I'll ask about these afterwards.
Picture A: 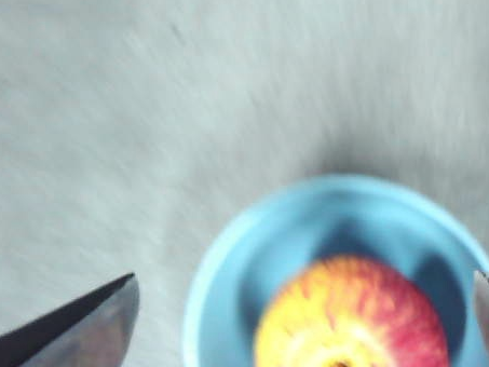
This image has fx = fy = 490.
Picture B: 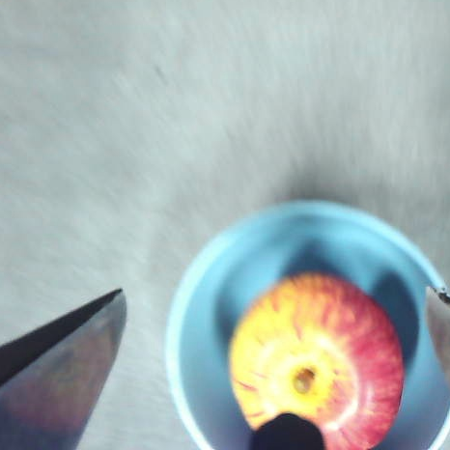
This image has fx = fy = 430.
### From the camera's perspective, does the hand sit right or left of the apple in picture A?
left

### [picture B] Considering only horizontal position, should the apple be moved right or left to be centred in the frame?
left

